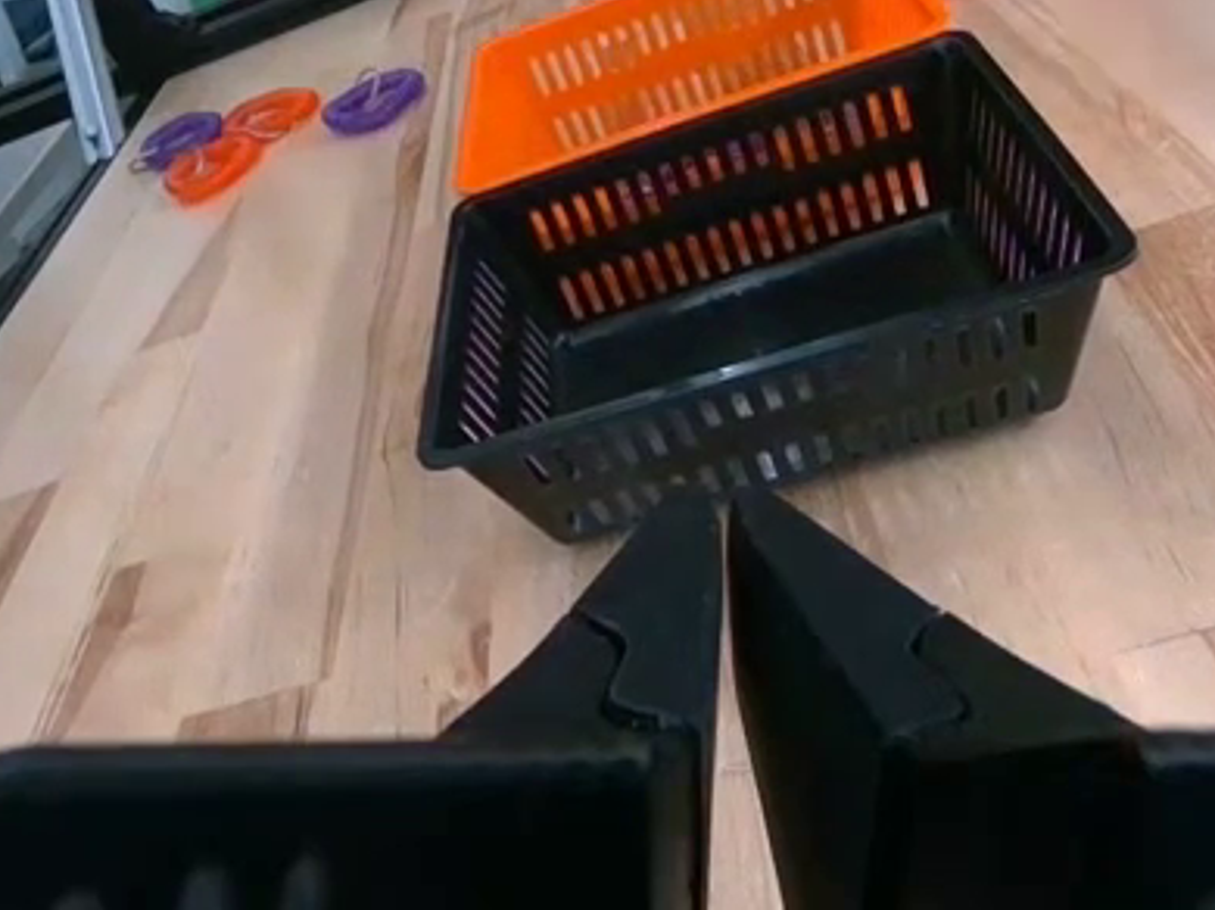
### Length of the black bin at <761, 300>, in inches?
6.0 inches.

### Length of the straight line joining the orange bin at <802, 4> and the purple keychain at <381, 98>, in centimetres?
24.7 centimetres.

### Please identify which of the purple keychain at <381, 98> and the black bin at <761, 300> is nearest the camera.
The black bin.

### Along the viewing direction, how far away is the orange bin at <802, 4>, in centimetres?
37.7 centimetres.

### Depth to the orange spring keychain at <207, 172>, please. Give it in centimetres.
53.6 centimetres.

